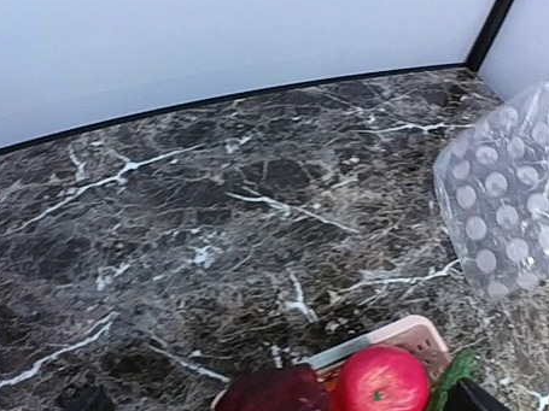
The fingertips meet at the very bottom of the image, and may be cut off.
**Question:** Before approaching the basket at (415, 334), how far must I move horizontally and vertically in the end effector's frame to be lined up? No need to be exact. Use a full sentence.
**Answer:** The gripper should go 13 centimeters to the right and 18 centimeters down.

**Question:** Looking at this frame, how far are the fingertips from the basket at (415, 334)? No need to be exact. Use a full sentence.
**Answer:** The distance from the fingertips to the basket at (415, 334) is 30 centimeters.

